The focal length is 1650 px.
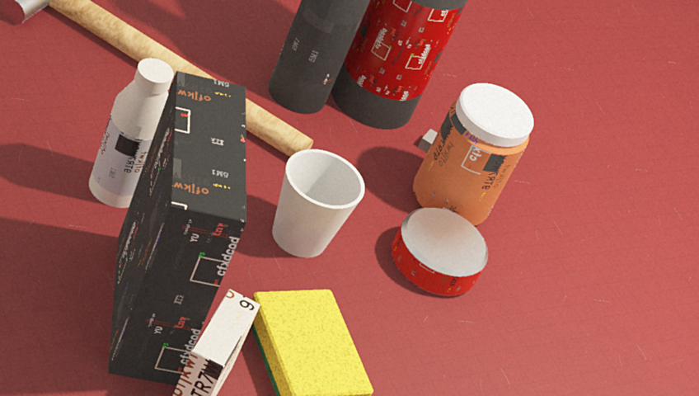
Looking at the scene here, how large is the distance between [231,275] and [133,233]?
0.414 ft

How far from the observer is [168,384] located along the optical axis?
1.316 meters

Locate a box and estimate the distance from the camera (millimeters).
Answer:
(180, 228), 1197 millimeters

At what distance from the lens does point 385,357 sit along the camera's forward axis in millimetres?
1419

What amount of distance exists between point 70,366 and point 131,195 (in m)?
0.195

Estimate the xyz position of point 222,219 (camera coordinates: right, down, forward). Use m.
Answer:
(-0.092, 0.015, 1.192)

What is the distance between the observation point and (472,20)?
6.026 feet

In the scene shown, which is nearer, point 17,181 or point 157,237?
point 157,237

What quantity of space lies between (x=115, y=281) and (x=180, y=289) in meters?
0.145

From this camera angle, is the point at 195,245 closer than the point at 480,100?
Yes

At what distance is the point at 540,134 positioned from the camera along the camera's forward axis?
1.726 metres

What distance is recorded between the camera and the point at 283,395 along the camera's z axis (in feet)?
4.373

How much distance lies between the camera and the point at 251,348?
1.375 meters

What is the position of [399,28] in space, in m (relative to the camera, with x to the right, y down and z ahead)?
(0.047, -0.160, 1.560)

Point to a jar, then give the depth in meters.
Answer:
(474, 152), 1.507 meters

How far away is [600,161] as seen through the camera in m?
1.728

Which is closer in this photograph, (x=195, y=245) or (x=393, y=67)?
(x=195, y=245)

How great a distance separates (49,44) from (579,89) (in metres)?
0.592

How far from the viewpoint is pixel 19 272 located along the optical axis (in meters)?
1.348
